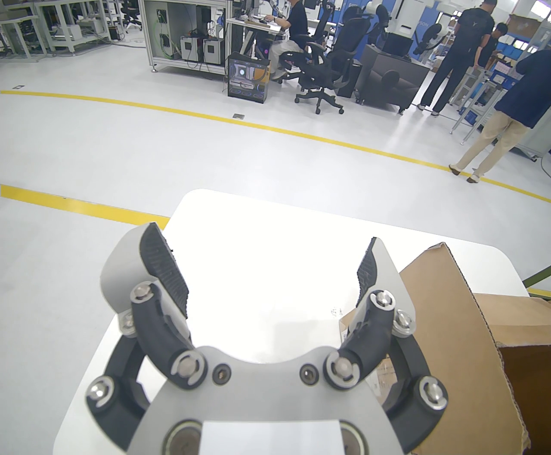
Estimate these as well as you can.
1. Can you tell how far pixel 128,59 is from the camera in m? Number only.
2.97
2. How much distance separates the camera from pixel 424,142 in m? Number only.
2.46
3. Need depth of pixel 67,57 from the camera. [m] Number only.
2.83
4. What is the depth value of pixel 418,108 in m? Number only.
3.34
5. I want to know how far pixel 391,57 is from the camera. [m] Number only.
2.52
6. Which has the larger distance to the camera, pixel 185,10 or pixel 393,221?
pixel 185,10
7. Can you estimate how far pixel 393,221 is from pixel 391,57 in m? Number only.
2.50
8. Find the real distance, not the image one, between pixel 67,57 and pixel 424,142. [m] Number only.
5.36
